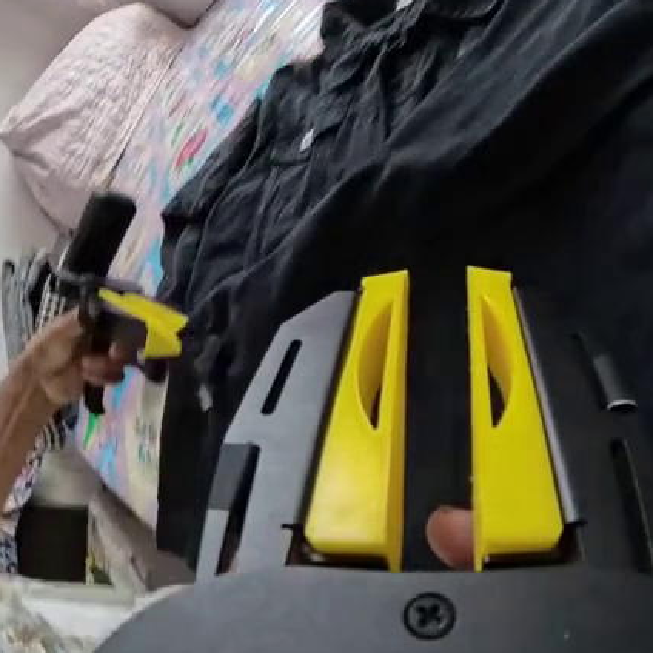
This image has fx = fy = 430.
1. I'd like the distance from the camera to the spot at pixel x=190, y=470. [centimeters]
Depth: 48.7 centimeters.
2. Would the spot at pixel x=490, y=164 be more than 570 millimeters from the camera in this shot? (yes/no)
No
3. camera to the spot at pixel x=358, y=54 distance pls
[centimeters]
Roughly 45.8 centimeters from the viewpoint.
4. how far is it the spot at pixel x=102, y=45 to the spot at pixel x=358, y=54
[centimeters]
It's about 215.0 centimeters.
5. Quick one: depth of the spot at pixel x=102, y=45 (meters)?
That's 1.853 meters.
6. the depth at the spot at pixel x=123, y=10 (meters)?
1.902 meters, roughly.
